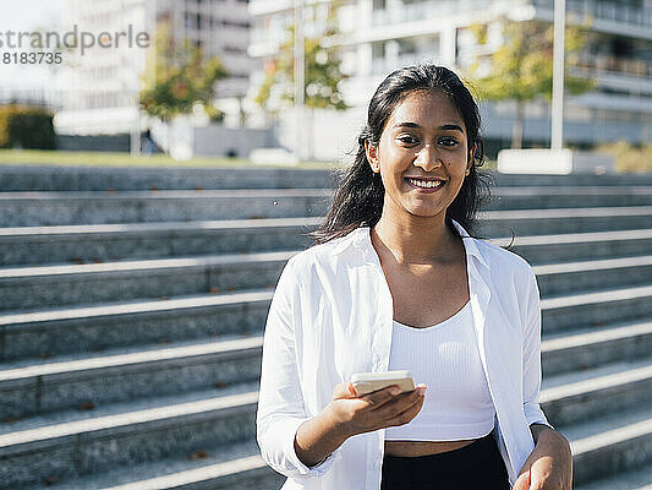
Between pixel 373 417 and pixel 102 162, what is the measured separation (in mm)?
9341

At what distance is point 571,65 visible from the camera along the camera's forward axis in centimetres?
3225

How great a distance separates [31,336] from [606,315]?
13.4ft

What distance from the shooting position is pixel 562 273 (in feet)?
20.4

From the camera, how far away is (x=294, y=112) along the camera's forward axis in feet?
118

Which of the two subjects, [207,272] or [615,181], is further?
[615,181]

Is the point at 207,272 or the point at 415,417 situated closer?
the point at 415,417

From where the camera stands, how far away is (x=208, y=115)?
142 feet

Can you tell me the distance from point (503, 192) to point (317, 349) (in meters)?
6.36

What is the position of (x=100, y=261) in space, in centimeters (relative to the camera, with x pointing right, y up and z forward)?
(-145, -11, 519)

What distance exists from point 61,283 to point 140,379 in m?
0.87

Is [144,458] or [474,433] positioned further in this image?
[144,458]

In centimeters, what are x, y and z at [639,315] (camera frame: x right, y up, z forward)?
(246, -55, 626)

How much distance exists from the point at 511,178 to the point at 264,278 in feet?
13.1

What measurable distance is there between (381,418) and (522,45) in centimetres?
2802

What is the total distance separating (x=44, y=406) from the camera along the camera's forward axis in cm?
389

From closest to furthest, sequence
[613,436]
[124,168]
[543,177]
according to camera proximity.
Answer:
[613,436] → [124,168] → [543,177]

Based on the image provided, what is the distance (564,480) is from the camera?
190cm

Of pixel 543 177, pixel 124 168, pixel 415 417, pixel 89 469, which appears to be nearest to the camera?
pixel 415 417

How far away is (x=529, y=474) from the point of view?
1870 mm

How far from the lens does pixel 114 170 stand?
633 cm

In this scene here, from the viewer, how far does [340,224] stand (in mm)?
2228

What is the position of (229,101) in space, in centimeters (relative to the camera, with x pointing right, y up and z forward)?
(-582, 865, 4838)
